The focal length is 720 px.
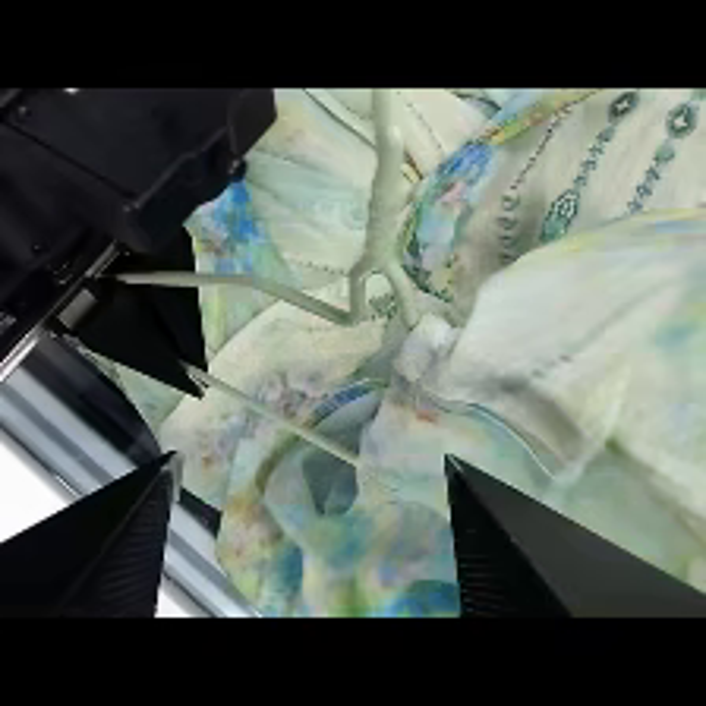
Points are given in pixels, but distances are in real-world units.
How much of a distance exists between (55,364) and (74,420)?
0.138 ft

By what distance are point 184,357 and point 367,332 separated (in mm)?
148

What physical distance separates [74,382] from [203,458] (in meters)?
0.117

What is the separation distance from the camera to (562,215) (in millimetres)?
375

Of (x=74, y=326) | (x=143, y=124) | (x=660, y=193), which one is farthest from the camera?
(x=660, y=193)

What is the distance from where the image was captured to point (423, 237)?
41.3 centimetres

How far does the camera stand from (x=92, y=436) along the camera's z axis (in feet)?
1.618

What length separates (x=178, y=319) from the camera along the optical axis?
28.7 centimetres

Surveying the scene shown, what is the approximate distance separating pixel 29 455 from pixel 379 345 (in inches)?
9.88

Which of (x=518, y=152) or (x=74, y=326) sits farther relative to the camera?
(x=518, y=152)

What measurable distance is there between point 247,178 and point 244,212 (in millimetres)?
22

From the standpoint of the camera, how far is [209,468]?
0.453 m

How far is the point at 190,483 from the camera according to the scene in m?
0.460

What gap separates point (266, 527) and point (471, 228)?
21.1cm

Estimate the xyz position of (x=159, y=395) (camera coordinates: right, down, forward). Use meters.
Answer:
(-0.091, 0.004, 0.444)

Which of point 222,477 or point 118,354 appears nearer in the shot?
point 118,354

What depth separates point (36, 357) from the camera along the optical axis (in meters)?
0.504

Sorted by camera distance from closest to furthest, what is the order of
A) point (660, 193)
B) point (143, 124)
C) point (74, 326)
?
point (143, 124) → point (74, 326) → point (660, 193)

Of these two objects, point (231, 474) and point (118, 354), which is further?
point (231, 474)

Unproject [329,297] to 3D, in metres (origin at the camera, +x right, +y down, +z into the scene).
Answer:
(0.014, -0.055, 0.434)

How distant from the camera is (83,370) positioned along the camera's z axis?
500mm

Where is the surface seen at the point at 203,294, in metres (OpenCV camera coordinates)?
(-0.063, -0.058, 0.444)

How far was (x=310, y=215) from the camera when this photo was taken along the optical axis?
1.431 feet
